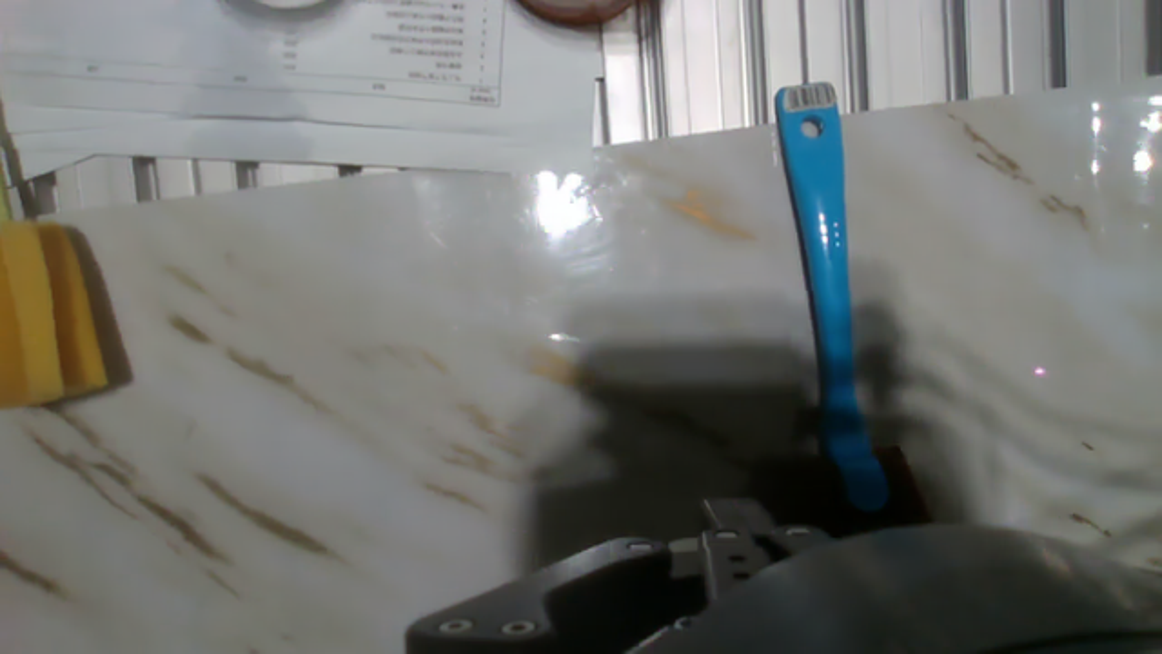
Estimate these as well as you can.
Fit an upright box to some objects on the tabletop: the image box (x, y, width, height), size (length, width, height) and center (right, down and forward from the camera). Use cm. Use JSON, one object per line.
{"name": "blue brush", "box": [775, 84, 115, 428], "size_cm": [18.3, 2.5, 2.6], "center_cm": [10.9, -1.4, 35.8]}

